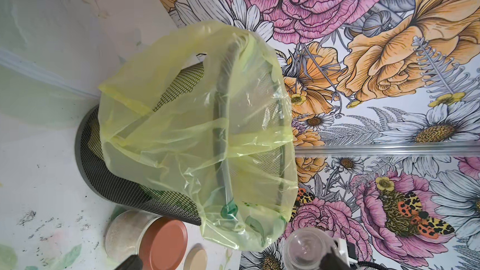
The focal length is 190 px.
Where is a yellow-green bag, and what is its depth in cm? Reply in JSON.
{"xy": [208, 147], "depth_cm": 14.0}
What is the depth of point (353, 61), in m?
0.492
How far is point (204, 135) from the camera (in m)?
0.140
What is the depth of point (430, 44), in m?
0.430
